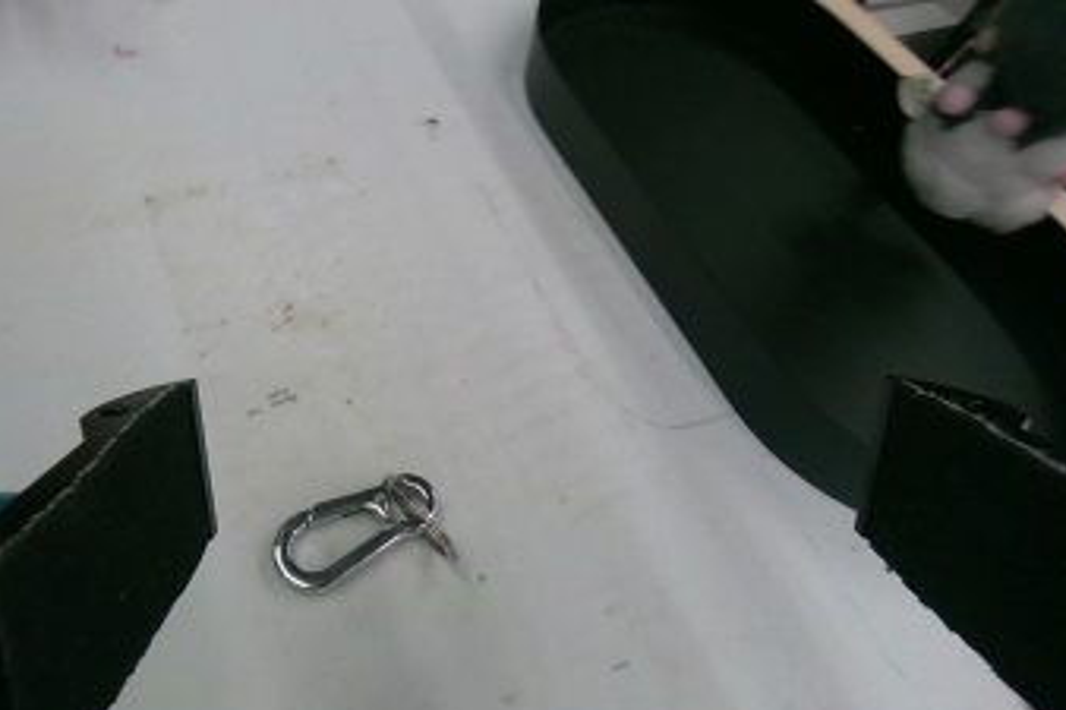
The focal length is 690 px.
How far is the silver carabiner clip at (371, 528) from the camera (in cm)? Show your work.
Actual size ≈ 4.5 cm
Opposite edges: (276, 551), (436, 514)
Size in pixels = √((436 − 276)² + (551 − 514)²) = 164 px
Depth = focal length × actual size / size in pixels = 690 × 4.5 / 164 = 18.9 cm
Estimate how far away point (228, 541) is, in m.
0.192
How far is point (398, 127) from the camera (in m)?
0.286
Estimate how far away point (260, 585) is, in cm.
18.7
